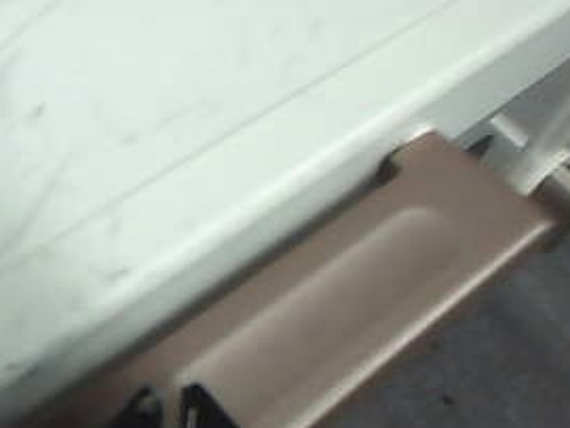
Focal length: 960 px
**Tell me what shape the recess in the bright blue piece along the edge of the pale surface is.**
The piece along that edge is brownish, not bright blue, and its recess is long with a rounded end.

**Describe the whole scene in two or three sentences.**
A pale, whitish surface with faint lines and smudges fills the upper left, with a raised edge running diagonally. Along that edge is a brownish piece with a long rounded recess, and a dark grey surface lies below it at the lower right. The dark tips of a gripper show at the bottom, and the picture is somewhat blurry.

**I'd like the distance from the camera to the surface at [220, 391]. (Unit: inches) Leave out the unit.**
5.4

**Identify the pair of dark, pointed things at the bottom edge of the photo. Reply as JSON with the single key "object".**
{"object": "gripper fingertips"}

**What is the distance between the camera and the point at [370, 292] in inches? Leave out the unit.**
6.0

